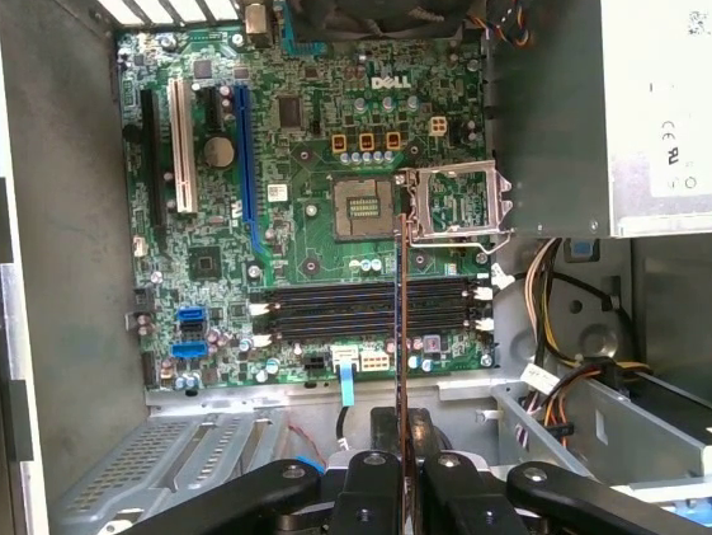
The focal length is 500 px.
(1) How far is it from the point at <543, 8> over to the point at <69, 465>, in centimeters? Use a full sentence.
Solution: The distance separating the point at <543, 8> and the point at <69, 465> is roughly 33.8 centimeters.
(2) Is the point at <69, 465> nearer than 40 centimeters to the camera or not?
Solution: yep
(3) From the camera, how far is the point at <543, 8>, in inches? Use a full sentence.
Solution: The depth of the point at <543, 8> is 9.9 inches.
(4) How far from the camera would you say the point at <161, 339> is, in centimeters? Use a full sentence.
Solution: The distance between the lens and the point at <161, 339> is 34.3 centimeters.
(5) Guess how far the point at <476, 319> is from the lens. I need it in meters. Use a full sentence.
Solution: The camera is separated from the point at <476, 319> by 0.336 meters.
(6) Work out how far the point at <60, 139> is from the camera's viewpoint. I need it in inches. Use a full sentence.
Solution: Relative to the camera, the point at <60, 139> sits at a depth of 10.6 inches.
